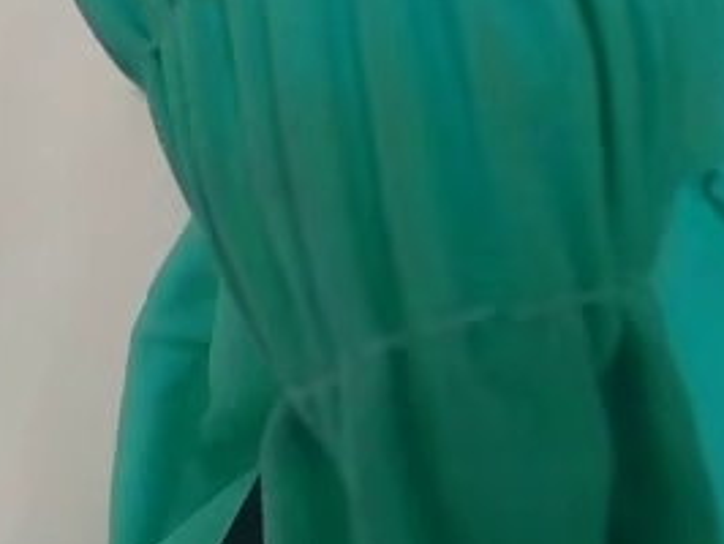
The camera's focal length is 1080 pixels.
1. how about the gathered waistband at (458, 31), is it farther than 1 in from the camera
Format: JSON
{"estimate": true}
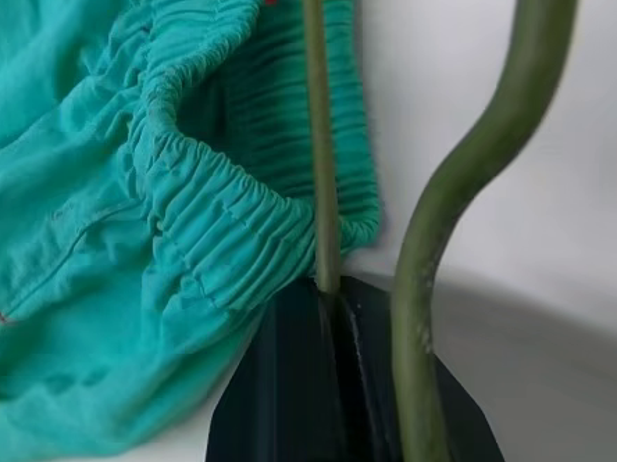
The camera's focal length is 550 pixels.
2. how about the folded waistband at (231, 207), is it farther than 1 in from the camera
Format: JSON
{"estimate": true}
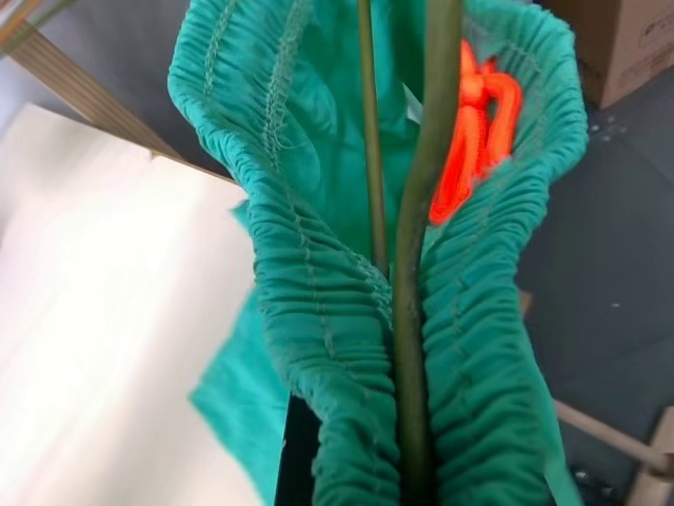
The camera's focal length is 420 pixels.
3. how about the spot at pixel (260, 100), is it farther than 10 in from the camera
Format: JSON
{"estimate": false}
